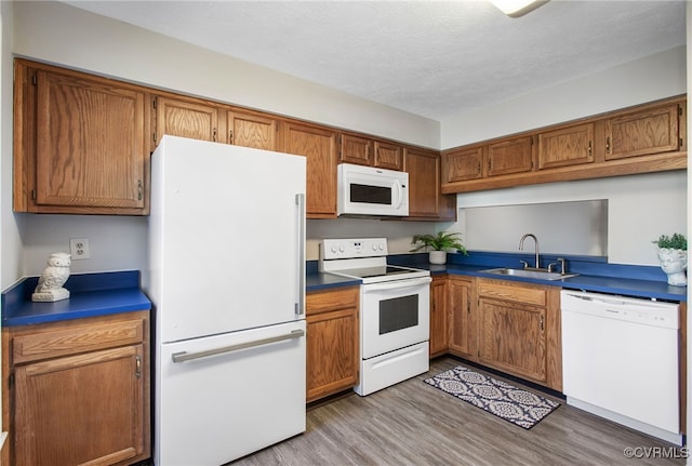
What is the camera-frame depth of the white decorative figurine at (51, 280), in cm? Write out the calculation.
Edge pixels: (53, 253), (52, 302)
Real span parallel to the image plane ~ 25.3 cm
Span in the image = sqrt((53 - 52)**2 + (302 - 253)**2) = 49 px
Focal length ~ 330 px
Distance from the camera = focal length * real span / span in the image = 330 * 25.3 / 49 = 170.4 cm
